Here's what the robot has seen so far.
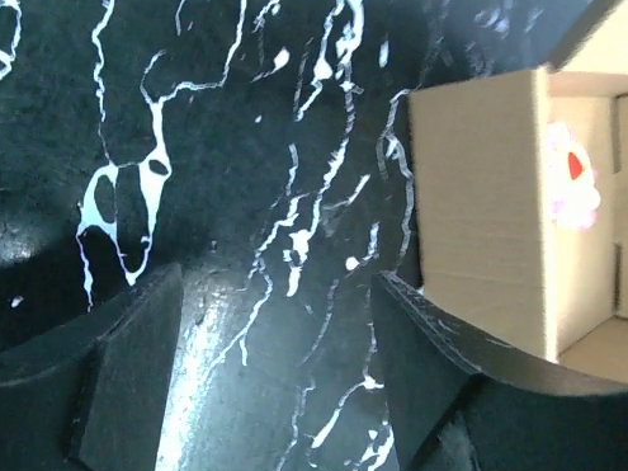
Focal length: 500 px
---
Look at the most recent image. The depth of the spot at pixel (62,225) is 138 millimetres.
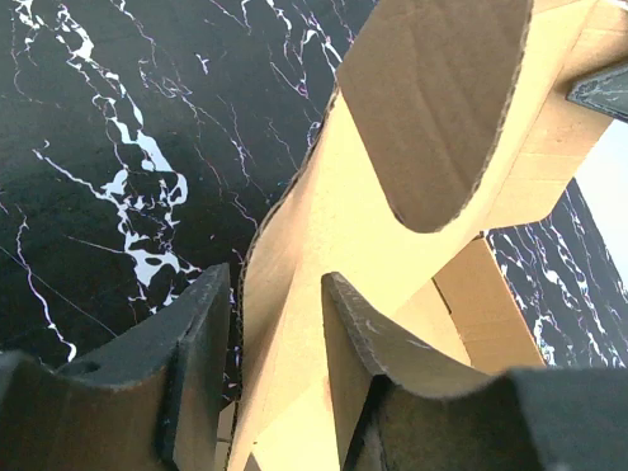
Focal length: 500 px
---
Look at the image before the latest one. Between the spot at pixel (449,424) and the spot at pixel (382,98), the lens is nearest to the spot at pixel (449,424).
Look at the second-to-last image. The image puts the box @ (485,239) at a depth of 219 millimetres.
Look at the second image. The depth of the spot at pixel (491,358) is 444 millimetres.
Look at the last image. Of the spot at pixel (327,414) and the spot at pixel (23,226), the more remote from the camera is the spot at pixel (327,414).
